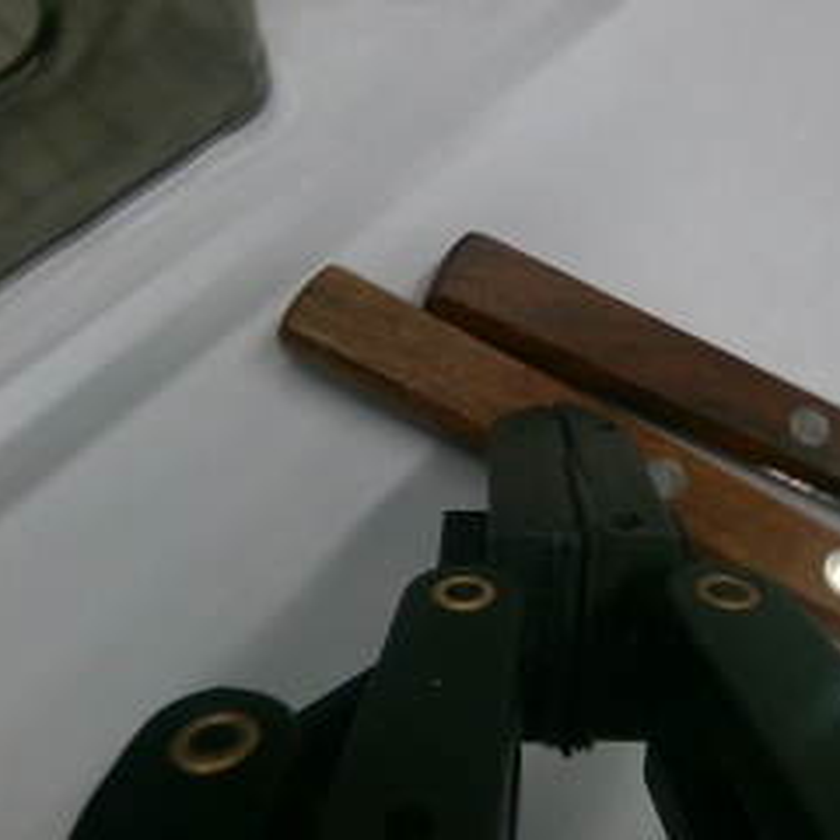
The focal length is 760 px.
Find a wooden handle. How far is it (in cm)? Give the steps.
Location: (516, 302)
Edge pixels: (722, 449), (760, 371)
Apparent size = sqrt((760 - 722)**2 + (449 - 371)**2) = 87 px
Real size ~ 1.4 cm
Distance = focal length * real size / apparent size = 760 * 1.4 / 87 = 12.2 cm
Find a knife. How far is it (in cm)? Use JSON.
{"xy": [383, 344], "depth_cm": 11.3}
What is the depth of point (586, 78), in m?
0.150
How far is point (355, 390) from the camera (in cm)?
11.9
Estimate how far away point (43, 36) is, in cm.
9.9
